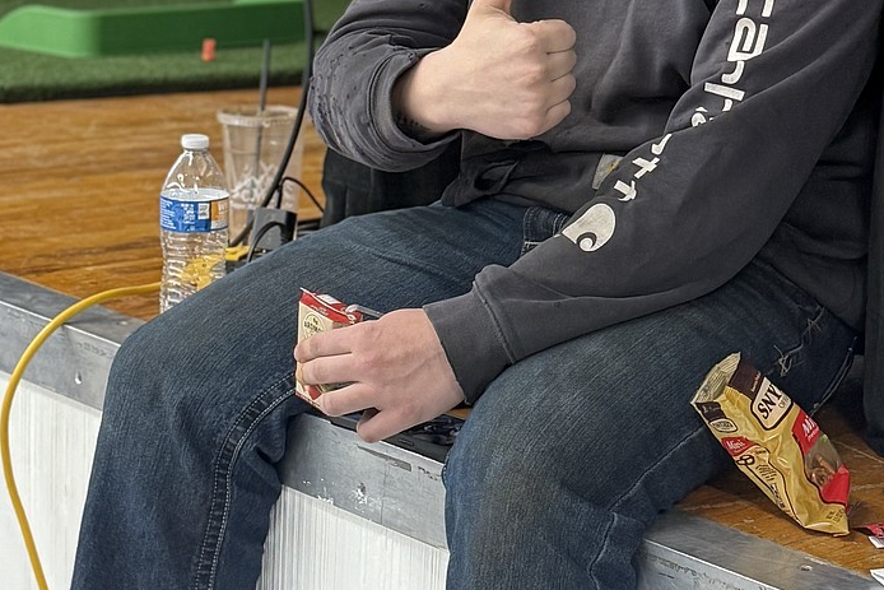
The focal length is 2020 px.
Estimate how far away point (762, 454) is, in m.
1.372
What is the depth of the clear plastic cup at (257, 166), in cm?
223.8
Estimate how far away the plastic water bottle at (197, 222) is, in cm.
191.4
